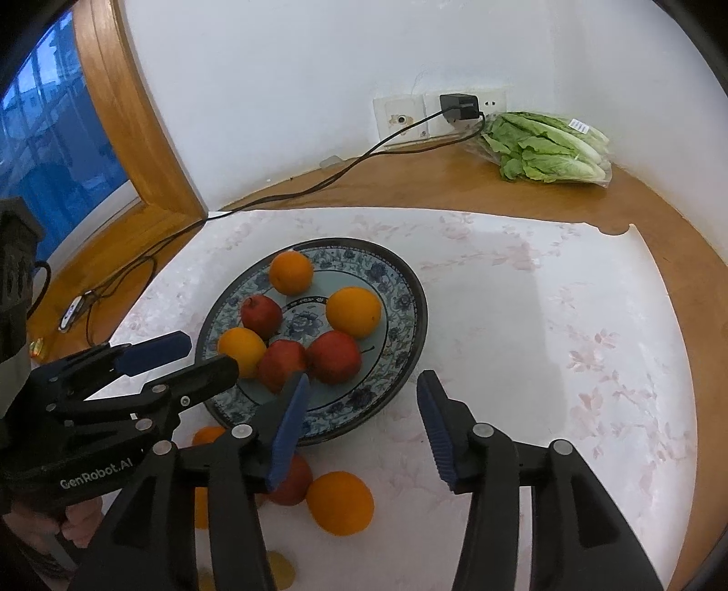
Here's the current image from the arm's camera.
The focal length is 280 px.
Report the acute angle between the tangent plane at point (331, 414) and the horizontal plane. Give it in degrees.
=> ~25 deg
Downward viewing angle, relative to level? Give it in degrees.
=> ~46 deg
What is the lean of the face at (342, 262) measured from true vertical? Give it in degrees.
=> ~68 deg
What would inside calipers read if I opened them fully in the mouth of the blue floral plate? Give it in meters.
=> ~0.163 m
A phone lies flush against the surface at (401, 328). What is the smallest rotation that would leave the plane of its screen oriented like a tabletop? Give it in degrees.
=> ~24 deg
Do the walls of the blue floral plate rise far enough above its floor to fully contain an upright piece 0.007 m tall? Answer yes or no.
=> Yes
